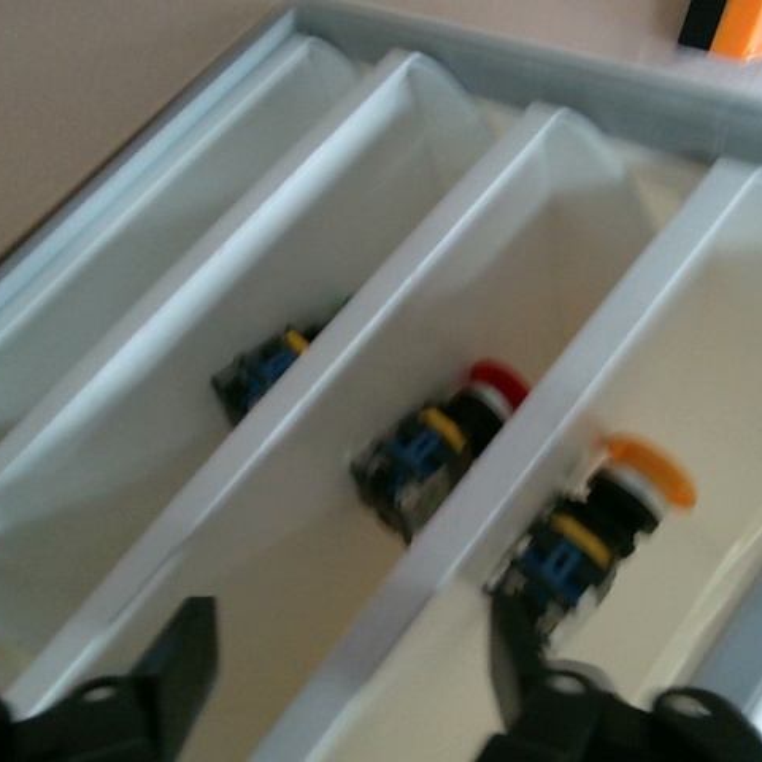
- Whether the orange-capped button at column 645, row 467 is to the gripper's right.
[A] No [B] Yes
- [B] Yes
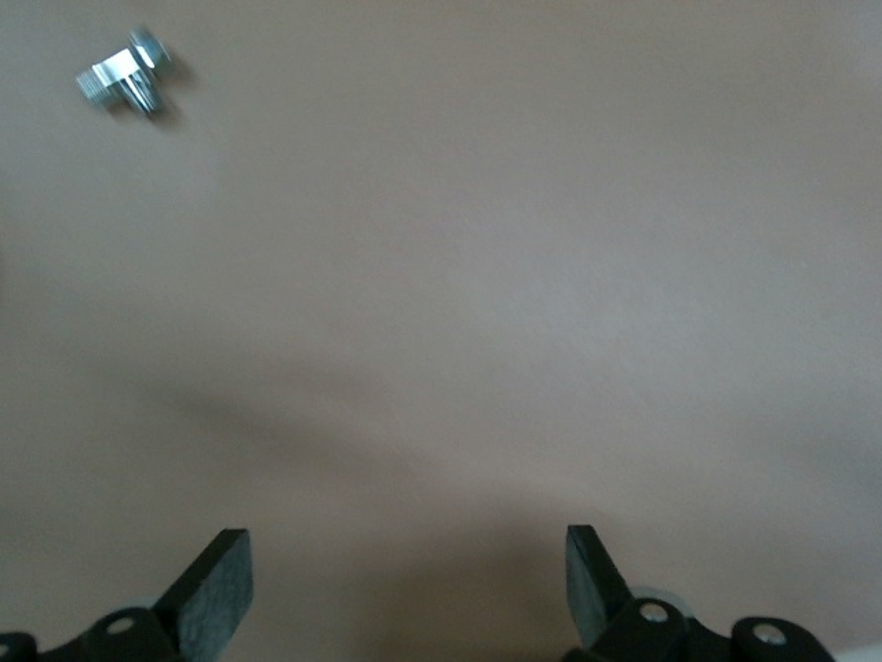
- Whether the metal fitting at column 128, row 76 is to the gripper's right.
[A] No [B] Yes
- [A] No
